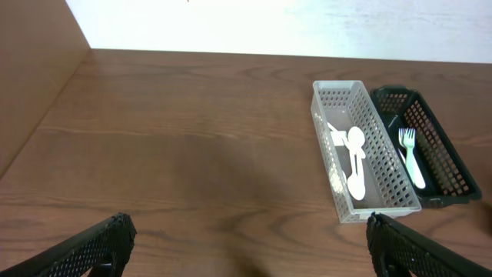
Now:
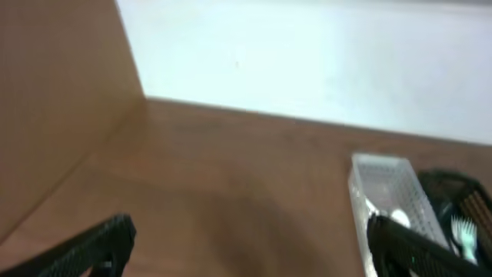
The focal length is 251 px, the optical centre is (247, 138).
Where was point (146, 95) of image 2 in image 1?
[92, 46]
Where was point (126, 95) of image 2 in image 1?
[66, 48]
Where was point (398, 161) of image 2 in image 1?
[353, 84]
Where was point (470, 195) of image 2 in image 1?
[412, 105]
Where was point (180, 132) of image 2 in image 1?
[137, 82]
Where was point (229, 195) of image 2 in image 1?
[200, 137]
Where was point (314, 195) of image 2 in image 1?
[281, 124]
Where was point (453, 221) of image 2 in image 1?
[399, 130]
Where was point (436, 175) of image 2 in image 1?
[384, 91]
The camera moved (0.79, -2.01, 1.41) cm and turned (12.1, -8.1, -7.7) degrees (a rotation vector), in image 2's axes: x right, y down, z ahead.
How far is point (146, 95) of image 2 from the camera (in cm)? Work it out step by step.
Same point in image 1: (92, 46)
Lens distortion: small
Corrected for the turn = (92, 46) rotated by (-12.1, 8.1, 7.7) degrees = (153, 92)
Parallax in x = 153 − 146 = 7 px, too small to triangulate
Depth ≈ 91.3 cm
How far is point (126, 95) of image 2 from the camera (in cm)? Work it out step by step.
Same point in image 1: (66, 48)
Lens distortion: small
Corrected for the turn = (66, 48) rotated by (-12.1, 8.1, 7.7) degrees = (131, 91)
Parallax in x = 131 − 126 = 5 px, too small to triangulate
Depth ≈ 81.4 cm
